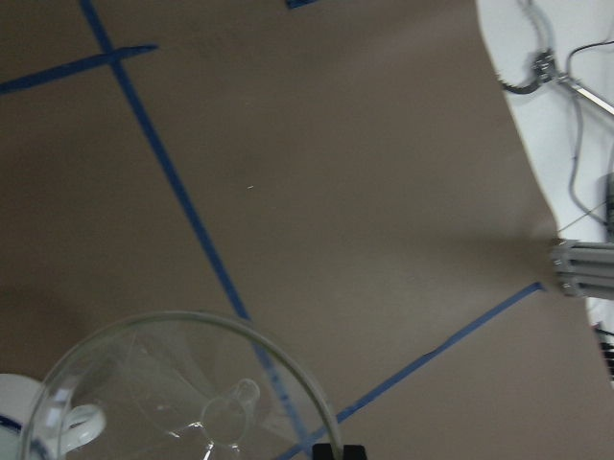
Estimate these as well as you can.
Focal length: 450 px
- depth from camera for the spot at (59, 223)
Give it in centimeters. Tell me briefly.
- Somewhere near 37cm.
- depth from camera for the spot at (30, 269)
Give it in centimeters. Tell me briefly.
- Somewhere near 36cm.
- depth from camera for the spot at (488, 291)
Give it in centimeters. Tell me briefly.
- Somewhere near 51cm.
